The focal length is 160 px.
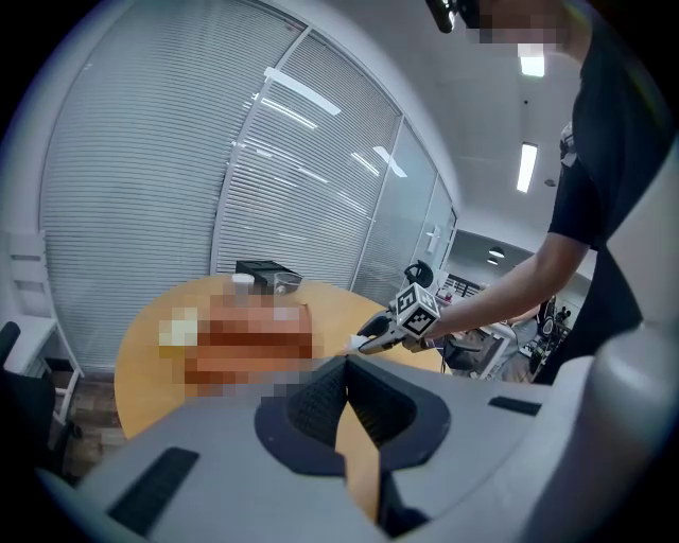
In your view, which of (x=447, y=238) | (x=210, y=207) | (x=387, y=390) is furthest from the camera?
(x=447, y=238)

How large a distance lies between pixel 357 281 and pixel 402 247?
78.0 centimetres

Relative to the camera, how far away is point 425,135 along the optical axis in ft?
4.626

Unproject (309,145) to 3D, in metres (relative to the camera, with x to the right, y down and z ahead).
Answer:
(-0.191, -0.757, 0.799)

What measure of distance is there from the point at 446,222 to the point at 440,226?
11.72 inches

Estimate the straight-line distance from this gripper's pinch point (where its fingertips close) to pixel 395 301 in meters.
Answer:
0.268

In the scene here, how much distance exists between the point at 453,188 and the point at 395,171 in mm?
1906

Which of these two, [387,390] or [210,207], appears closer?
[387,390]

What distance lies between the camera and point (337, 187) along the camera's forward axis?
40.65 inches

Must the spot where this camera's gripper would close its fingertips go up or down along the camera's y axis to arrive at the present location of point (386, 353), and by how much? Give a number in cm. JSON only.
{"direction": "down", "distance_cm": 19.6}

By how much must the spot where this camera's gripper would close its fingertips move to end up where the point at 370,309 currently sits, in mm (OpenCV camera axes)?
(141, 132, 678)

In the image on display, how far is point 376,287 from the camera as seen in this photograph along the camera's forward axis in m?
1.788

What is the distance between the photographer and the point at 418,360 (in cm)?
44.4

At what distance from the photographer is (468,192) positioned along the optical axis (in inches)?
105.19

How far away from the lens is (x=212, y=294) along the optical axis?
47.8cm

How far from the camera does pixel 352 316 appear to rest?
0.652 m

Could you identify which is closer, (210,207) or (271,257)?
(210,207)

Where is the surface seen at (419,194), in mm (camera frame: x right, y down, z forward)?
(947, -944, 1714)

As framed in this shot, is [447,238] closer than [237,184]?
No

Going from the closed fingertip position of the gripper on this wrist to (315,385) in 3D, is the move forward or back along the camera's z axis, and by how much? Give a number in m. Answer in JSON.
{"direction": "back", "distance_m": 0.042}

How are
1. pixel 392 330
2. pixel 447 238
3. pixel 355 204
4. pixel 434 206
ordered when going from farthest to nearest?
1. pixel 447 238
2. pixel 434 206
3. pixel 355 204
4. pixel 392 330

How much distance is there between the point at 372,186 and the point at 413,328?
1249 mm

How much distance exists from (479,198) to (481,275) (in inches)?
66.53

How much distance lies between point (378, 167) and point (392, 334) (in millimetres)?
1343

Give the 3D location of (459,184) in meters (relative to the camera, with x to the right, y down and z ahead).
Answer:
(2.334, -1.746, 2.490)

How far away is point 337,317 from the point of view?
23.82 inches

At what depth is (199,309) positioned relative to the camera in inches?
14.84
